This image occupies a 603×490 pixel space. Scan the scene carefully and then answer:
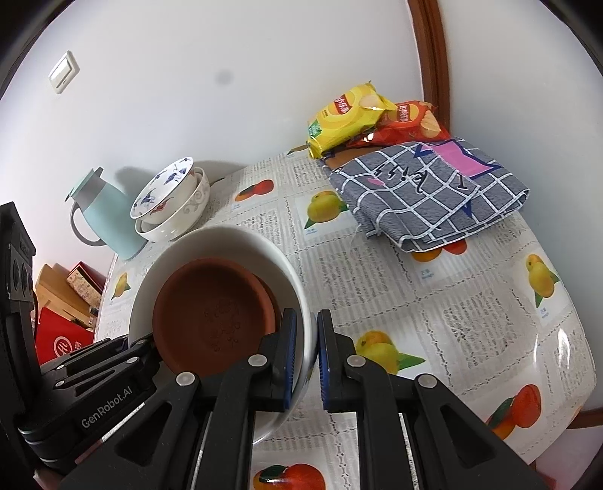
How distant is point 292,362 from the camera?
0.080 metres

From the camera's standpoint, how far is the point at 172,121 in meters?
0.391

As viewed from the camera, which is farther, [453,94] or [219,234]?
[453,94]

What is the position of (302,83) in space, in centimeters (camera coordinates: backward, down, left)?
(-40.2, -37.7, 0.9)

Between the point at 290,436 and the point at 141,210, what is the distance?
507 mm

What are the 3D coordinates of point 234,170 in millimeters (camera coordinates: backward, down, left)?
(-527, -212, 178)

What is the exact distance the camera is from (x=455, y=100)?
0.386m

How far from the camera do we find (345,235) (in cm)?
31.7

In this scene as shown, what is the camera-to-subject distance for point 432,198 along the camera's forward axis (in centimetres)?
27.4

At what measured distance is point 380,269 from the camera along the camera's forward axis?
273mm

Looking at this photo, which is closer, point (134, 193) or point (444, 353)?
point (444, 353)

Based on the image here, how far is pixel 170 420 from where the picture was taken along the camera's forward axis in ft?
0.147

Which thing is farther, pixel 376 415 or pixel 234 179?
pixel 234 179

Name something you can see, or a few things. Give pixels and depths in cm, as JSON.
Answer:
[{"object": "brown dishes", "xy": [215, 313], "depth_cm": 12.8}, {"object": "white bowl", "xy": [226, 237], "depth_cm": 13.1}]

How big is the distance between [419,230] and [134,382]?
0.290 m

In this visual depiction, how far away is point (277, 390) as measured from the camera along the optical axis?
0.219 ft

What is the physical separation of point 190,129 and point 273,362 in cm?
53.4

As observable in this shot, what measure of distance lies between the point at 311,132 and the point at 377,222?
9.87 inches
